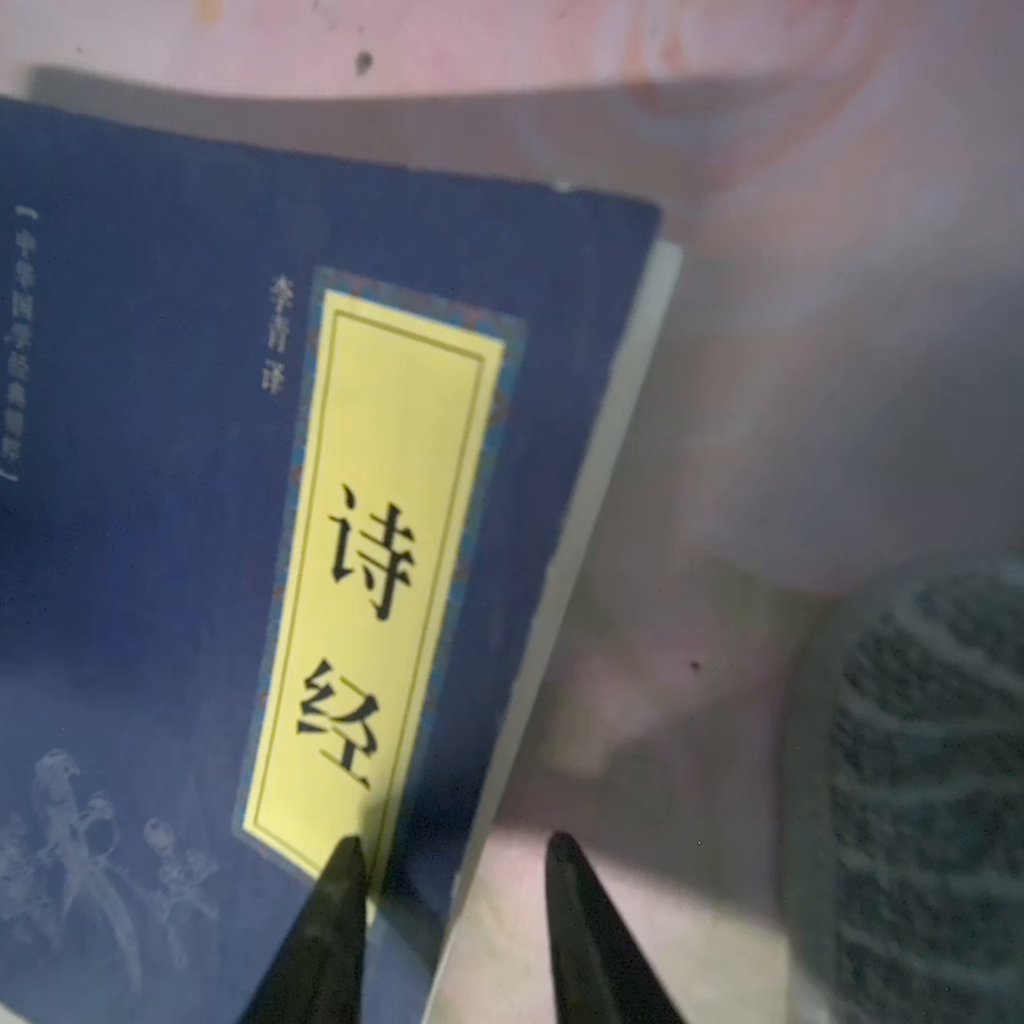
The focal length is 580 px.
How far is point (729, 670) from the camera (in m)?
0.092
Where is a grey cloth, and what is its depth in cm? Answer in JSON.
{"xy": [1023, 719], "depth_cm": 8.2}
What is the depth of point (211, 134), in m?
0.107
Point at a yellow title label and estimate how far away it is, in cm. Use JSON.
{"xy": [403, 371], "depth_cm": 8.2}
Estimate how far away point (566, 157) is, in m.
0.089
